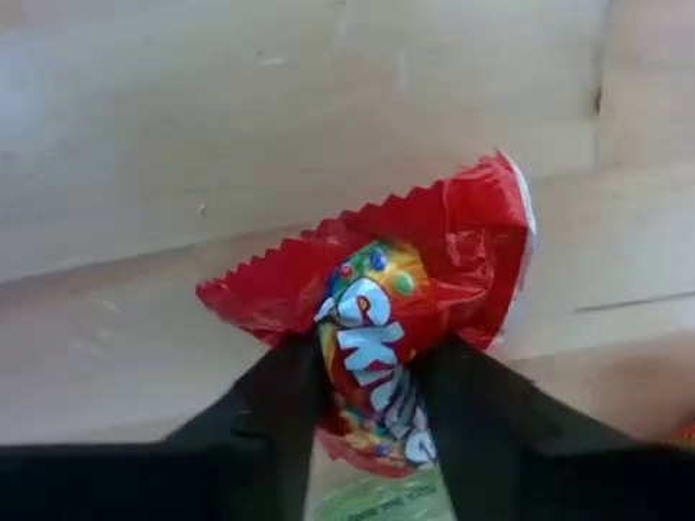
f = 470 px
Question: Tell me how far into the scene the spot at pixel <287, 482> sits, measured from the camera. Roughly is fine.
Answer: 0.06 m

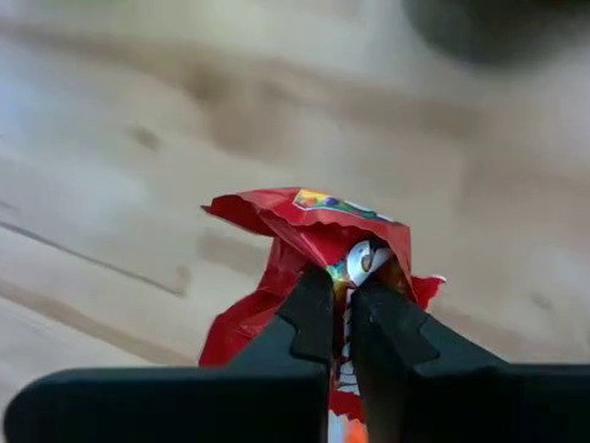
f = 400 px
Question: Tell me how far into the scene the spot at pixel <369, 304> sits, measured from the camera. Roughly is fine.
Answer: 0.08 m

